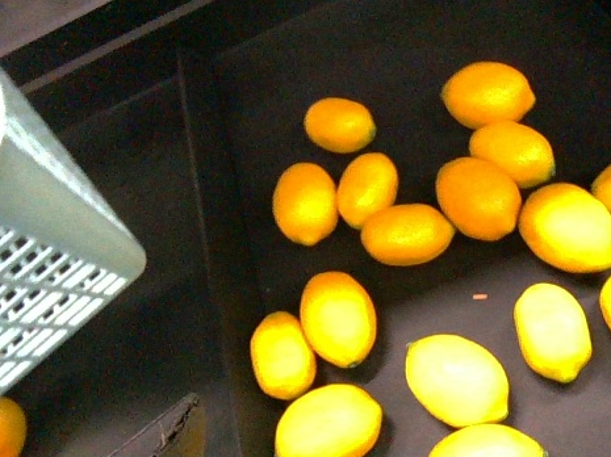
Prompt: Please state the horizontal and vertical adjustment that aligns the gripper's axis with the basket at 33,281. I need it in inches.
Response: To center the basket at 33,281 on the tool axis, the gripper moves 7.6 inches left and 2.4 inches down.

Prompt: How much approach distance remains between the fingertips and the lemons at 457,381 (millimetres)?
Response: Looking down the gripper's axis, the fingertips are behind the lemons at 457,381 by 235 millimetres.

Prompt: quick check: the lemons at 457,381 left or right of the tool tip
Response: Compared with the jaws, the lemons at 457,381 is off to the right.

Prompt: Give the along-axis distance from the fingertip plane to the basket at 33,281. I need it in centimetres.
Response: The approach depth from the fingertips to the basket at 33,281 is about 17.0 centimetres.

